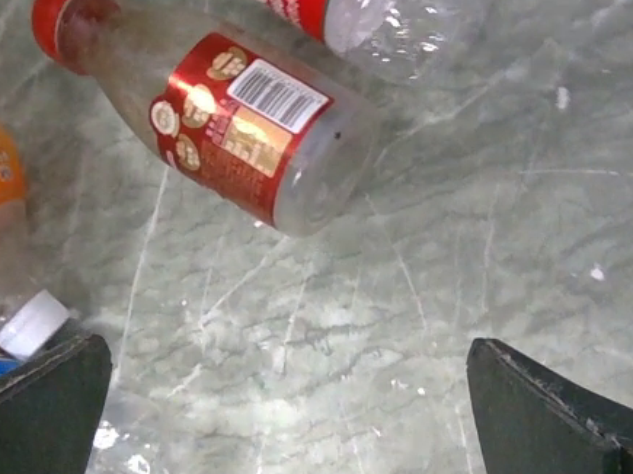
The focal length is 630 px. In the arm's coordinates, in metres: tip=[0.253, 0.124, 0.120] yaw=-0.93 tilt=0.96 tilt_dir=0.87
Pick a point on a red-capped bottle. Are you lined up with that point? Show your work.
Red-capped bottle: at (252, 122)
Where the gripper would land if lowered vertically: (381, 332)
Gap right in the image ≈ -0.032 m
Gap up in the image ≈ 0.071 m
Image right, in the arm's axes = (cos(yaw), sin(yaw)) = (cos(-0.93), sin(-0.93)) = (0.598, -0.802)
Image up, in the arm's axes = (-sin(yaw), cos(yaw)) = (0.802, 0.598)
Move = gap right · image right + gap up · image up = -0.032 · (0.598, -0.802) + 0.071 · (0.802, 0.598) = (0.038, 0.068) m
Goal = tip + move = (0.253, 0.124) + (0.038, 0.068) = (0.291, 0.192) m
Distance to move = √(0.038² + 0.068²) = 0.078 m
Lined up (within 0.02 m)? 0.078 ≥ 0.02, so no
